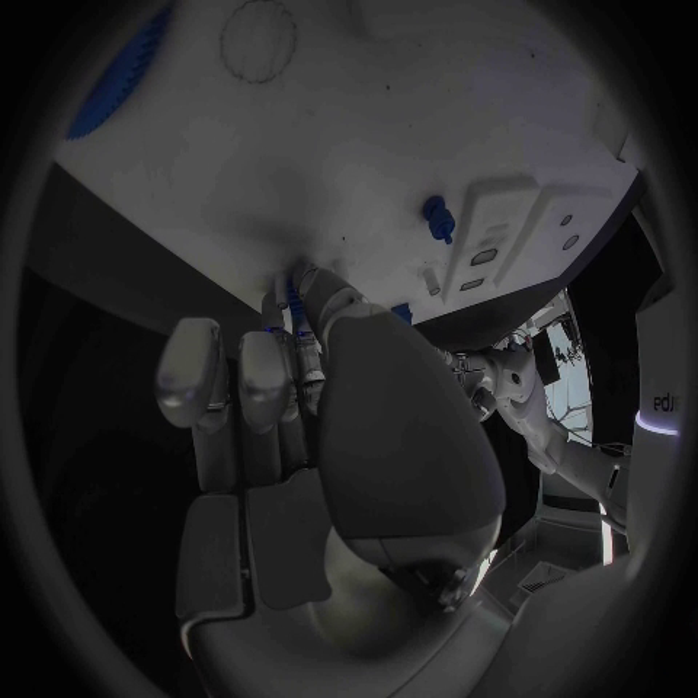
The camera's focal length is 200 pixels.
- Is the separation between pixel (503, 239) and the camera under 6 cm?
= Nope
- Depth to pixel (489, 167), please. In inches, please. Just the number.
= 2.7
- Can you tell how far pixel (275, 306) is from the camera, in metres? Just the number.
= 0.136
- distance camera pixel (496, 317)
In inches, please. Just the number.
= 11.3
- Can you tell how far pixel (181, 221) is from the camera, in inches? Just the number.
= 2.7
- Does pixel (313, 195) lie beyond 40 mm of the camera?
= Yep
